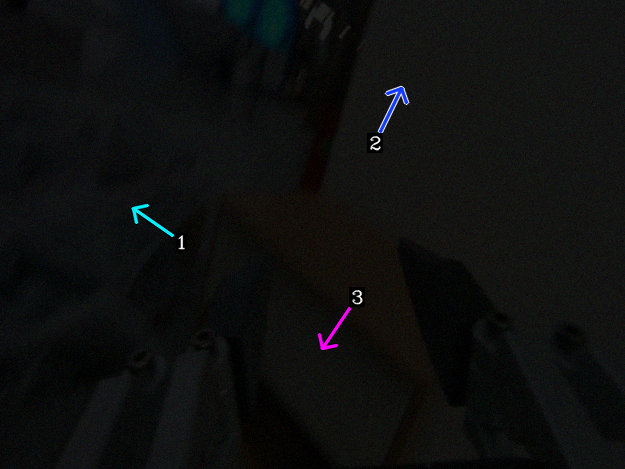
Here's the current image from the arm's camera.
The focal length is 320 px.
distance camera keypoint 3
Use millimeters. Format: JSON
{"estimate_mm": 440}
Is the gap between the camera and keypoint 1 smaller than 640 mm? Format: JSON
{"estimate": false}
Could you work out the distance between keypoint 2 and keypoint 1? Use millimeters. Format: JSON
{"estimate_mm": 715}
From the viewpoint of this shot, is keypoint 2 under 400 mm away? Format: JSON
{"estimate": false}
